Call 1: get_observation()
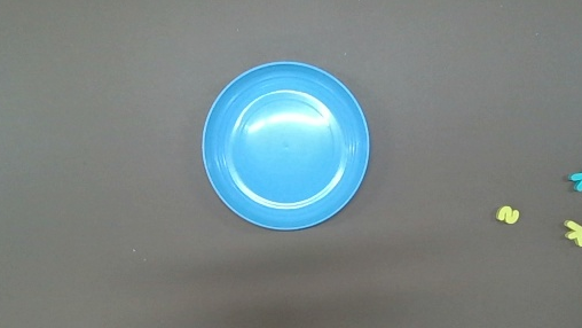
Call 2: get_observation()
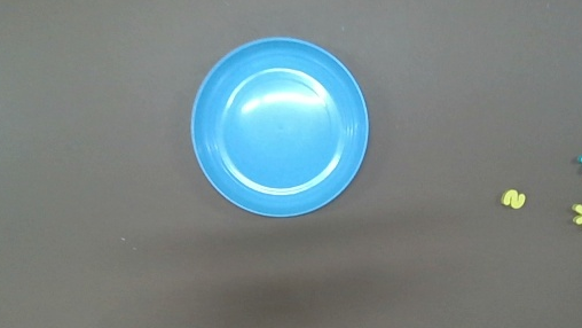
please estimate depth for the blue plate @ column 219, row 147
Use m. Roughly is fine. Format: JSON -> {"value_m": 0.51}
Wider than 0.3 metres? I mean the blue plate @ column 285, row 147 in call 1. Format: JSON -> {"value": false}
